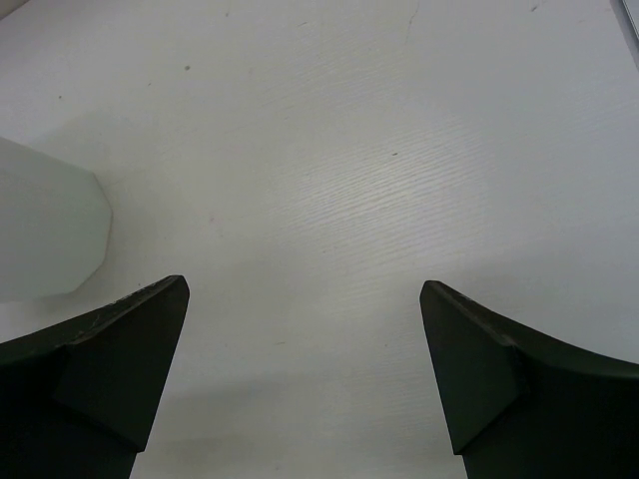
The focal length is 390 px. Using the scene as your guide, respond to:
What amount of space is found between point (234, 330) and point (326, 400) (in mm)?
117

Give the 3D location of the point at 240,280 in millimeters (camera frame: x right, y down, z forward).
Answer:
(-82, 37, 403)

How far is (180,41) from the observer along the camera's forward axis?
45.7cm

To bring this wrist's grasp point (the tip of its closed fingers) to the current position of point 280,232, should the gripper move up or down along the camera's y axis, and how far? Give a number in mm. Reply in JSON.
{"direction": "up", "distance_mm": 30}

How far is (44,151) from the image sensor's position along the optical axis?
1.735ft

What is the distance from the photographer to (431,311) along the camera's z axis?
5.42 inches

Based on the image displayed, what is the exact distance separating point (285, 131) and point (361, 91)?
8.6 centimetres

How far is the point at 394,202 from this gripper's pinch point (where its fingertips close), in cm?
22.3

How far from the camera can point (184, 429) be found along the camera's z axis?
16.34 inches

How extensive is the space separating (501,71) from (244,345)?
1.137 ft

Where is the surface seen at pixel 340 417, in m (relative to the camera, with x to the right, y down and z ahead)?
(0.019, 0.158, 0.356)

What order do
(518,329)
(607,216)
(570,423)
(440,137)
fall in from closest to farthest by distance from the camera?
(570,423) < (518,329) < (607,216) < (440,137)

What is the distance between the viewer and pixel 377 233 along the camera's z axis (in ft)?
1.167

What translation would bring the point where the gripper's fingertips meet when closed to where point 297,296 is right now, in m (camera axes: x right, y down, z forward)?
(-0.016, 0.033, 0.230)

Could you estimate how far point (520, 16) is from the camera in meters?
0.326

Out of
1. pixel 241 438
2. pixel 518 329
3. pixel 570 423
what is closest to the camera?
pixel 570 423

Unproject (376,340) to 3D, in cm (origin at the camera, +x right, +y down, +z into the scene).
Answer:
(5.1, 8.5, 34.9)

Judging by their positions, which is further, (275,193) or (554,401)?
(275,193)

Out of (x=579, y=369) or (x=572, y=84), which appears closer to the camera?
(x=579, y=369)

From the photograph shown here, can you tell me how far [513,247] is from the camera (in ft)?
1.036

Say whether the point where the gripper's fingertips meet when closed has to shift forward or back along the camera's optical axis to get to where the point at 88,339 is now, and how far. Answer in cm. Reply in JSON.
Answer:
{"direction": "back", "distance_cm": 6.2}

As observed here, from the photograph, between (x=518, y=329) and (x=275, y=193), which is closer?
(x=518, y=329)

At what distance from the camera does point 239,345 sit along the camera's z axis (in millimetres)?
398

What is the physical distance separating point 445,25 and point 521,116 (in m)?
0.109

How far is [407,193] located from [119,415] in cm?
29.4

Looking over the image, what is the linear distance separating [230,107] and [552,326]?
37.2 centimetres

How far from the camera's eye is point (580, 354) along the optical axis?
0.258 feet
